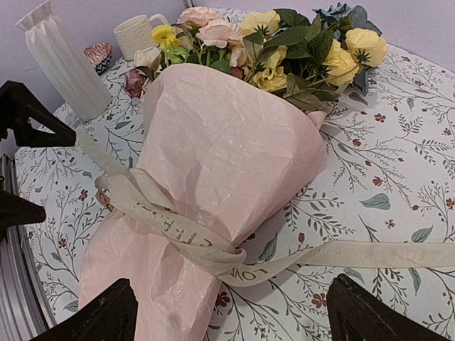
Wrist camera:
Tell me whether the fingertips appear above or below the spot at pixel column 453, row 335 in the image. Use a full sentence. In the image, the fingertips are above the spot at pixel column 453, row 335.
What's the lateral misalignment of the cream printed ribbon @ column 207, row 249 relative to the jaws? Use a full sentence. Lining my fingers up with the cream printed ribbon @ column 207, row 249 takes a sideways move of 1.4 cm to the left.
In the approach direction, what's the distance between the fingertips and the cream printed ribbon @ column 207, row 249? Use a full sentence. Depth-wise, along the approach, the cream printed ribbon @ column 207, row 249 lies in front of the fingers by 4.6 cm.
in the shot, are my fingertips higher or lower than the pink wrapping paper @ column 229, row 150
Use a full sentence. In the shot, the fingertips appear lower than the pink wrapping paper @ column 229, row 150.
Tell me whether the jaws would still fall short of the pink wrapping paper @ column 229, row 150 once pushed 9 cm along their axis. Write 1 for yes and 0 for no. 1
